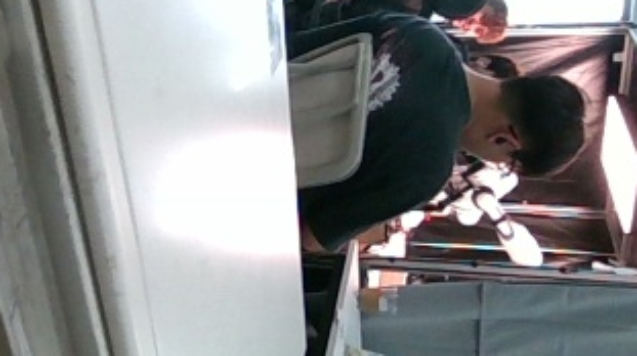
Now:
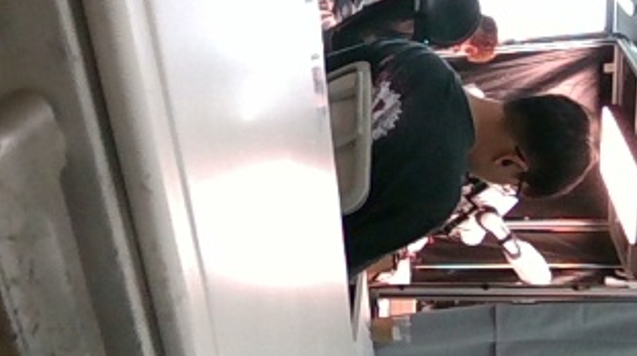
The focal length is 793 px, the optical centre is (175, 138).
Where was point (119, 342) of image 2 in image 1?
[51, 214]
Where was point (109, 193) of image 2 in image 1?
[41, 81]
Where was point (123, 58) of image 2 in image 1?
out of view
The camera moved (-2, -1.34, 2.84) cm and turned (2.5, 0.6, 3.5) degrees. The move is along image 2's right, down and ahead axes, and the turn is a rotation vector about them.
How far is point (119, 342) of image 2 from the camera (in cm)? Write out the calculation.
In image 1: (51, 214)
Lens distortion: small
Corrected for the turn = (51, 214) rotated by (-2.5, -0.6, -3.5) degrees = (48, 257)
Parallax in y = 257 - 342 = -85 px
Pixels from centre = 257 - 138 = 119 px
Depth = (focal length * move down - pixels from centre * move ahead) / parallax = (793 * (-1.34) - 119 * 2.84) / (-85) = (-1062.62 - 337.96) / (-85) = -1400.58 / (-85) = 16.5 cm
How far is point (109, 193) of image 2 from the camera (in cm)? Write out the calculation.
In image 1: (41, 81)
Lens distortion: small
Corrected for the turn = (41, 81) rotated by (-2.5, -0.6, -3.5) degrees = (31, 124)
Parallax in x = 31 - 109 = -78 px
Pixels from centre = 31 - 175 = -144 px
Depth = (focal length * move right - pixels from centre * move ahead) / parallax = (793 * (-2) - (-144) * 2.84) / (-78) = (-1586 - (-408.96)) / (-78) = -1177.04 / (-78) = 15.1 cm
